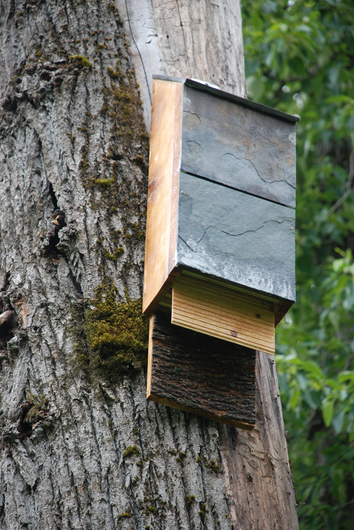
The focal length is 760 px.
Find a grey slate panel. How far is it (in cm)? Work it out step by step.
Pixel: (236, 237)
Edges: (179, 199), (294, 275)
Size in the image = sqrt((294 - 179)^2 + (275 - 199)^2) = 138 px
Actual size ≈ 23.8 cm
Depth = focal length * actual size / size in the image = 760 * 23.8 / 138 = 131.1 cm
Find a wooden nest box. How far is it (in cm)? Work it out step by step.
Pixel: (219, 214)
Edges: (212, 86), (230, 346)
Size in the image = sqrt((230 - 212)^2 + (346 - 86)^2) = 261 px
Actual size ≈ 45.5 cm
Depth = focal length * actual size / size in the image = 760 * 45.5 / 261 = 132.5 cm
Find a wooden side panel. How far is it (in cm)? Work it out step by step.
Pixel: (162, 189)
Edges: (149, 313), (170, 81)
Size in the image = sqrt((170 - 149)^2 + (313 - 81)^2) = 233 px
Actual size ≈ 41.9 cm
Depth = focal length * actual size / size in the image = 760 * 41.9 / 233 = 136.7 cm
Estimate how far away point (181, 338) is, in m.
1.321
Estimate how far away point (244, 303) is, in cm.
131.6
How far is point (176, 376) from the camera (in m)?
1.292
